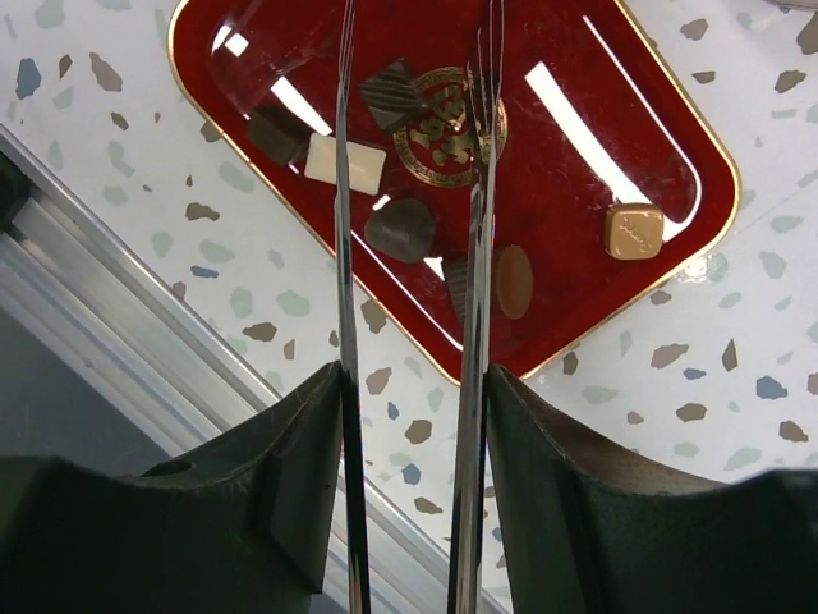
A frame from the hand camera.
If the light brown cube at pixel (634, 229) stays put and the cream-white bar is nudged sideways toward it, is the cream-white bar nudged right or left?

right

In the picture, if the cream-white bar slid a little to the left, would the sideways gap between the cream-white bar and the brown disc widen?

yes

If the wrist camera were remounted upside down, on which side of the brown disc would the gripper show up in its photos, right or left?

right

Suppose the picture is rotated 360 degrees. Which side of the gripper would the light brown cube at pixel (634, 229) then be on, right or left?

right

